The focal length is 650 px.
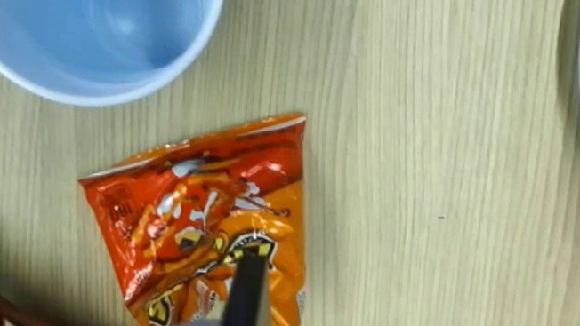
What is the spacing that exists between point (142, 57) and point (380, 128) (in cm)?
13.0

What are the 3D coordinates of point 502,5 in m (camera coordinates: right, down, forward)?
(0.113, -0.084, 0.349)

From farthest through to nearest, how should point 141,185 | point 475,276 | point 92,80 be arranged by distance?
point 475,276 → point 141,185 → point 92,80

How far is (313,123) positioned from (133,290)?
0.419ft

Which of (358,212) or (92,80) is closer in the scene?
(92,80)

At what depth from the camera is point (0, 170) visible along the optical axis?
35.2 centimetres

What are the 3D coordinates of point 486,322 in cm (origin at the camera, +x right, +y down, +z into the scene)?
(11.5, 9.3, 37.2)

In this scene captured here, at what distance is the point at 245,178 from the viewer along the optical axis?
32.5 cm

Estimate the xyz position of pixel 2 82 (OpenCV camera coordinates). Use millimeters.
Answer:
(-148, -41, 348)

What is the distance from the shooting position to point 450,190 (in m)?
0.36

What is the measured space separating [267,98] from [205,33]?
0.12m

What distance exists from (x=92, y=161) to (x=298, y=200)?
113mm

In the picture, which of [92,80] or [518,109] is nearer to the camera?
[92,80]

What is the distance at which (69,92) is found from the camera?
23.4cm

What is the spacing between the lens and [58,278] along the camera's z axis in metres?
0.36

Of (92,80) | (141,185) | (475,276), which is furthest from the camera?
(475,276)

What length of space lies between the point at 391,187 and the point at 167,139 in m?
0.12

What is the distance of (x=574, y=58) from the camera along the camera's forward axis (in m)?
0.35

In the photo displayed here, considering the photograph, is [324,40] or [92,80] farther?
[324,40]

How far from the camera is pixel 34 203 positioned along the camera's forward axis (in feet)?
1.17

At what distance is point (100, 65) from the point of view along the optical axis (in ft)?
0.93

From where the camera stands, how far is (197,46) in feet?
0.76

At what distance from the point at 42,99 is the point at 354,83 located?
16.4cm
